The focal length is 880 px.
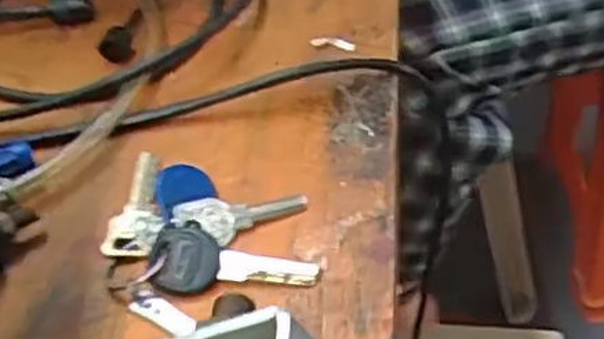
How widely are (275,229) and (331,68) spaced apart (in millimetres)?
97

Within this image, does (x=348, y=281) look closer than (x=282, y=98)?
Yes

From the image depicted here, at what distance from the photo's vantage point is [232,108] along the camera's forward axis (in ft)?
1.427

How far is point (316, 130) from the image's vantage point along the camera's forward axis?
42.6 centimetres

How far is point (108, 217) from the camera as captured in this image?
0.401 meters

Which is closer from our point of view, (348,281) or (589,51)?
(348,281)

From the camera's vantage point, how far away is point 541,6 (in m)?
0.638

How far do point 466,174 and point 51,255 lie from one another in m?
0.363

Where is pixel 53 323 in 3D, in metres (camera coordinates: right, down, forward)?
(-0.098, 0.062, 0.370)

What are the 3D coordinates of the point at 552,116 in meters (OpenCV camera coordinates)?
(0.387, -0.083, 1.335)

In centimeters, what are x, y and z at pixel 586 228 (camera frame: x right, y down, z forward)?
(35.6, 7.3, 107.2)

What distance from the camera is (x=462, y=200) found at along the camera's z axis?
28.27 inches

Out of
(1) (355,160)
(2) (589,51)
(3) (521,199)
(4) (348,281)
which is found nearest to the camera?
(4) (348,281)

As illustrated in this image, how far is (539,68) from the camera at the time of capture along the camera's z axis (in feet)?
2.236

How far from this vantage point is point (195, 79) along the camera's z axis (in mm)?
469

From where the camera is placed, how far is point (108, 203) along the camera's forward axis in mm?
410

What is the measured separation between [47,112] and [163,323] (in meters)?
0.148

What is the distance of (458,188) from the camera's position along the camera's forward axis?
699 millimetres

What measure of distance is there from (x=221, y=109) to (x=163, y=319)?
0.381 feet

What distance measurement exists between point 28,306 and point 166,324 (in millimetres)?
60

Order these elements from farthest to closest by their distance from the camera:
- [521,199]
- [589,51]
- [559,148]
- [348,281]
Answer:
[559,148]
[521,199]
[589,51]
[348,281]

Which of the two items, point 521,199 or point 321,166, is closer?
point 321,166

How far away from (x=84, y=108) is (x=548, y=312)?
2.711ft
